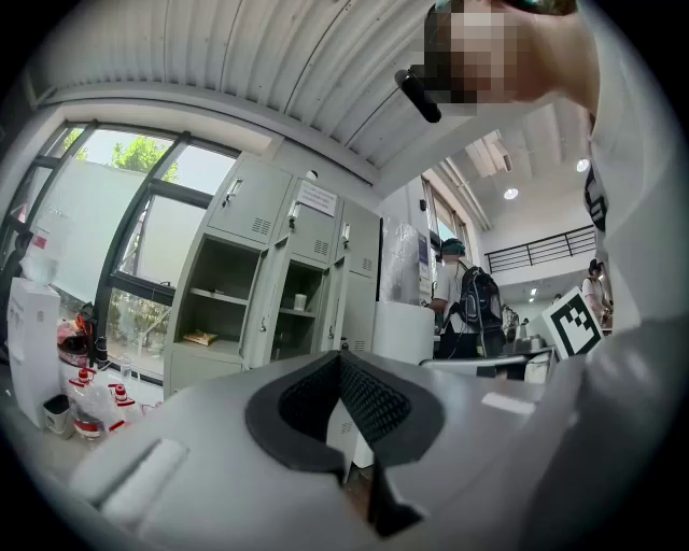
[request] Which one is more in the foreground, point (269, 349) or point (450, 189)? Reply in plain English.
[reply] The nearer one is point (269, 349).
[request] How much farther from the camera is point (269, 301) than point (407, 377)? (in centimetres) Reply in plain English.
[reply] It's 33.8 centimetres farther away.
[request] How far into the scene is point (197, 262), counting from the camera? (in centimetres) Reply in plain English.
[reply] Its depth is about 50.2 centimetres.
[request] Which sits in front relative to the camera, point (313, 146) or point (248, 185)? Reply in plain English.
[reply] Point (248, 185) is closer to the camera.
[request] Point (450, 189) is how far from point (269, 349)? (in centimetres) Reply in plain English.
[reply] roughly 589.6 centimetres
